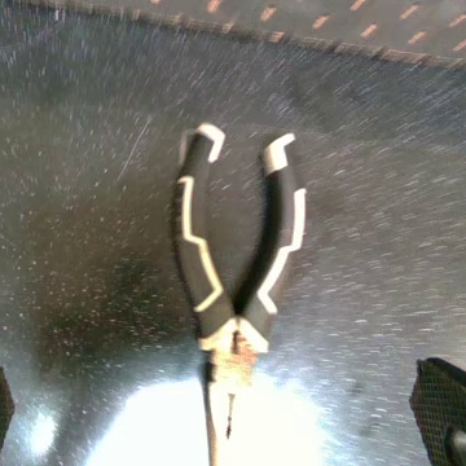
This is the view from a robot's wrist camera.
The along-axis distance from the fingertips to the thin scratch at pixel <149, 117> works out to 12.2 cm.
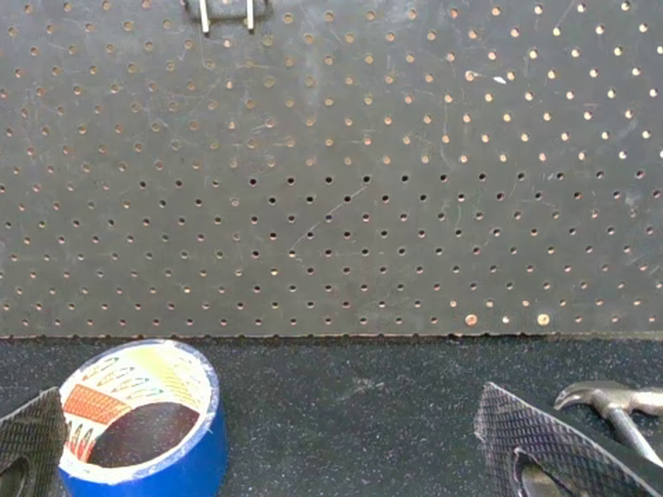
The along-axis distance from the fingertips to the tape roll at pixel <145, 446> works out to 10.1 cm.
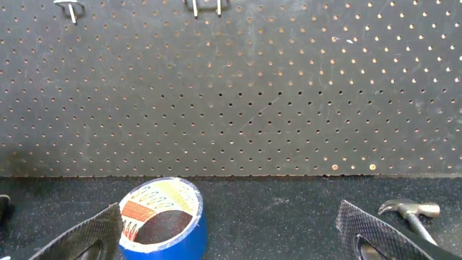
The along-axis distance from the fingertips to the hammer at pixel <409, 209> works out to 12.0 cm.
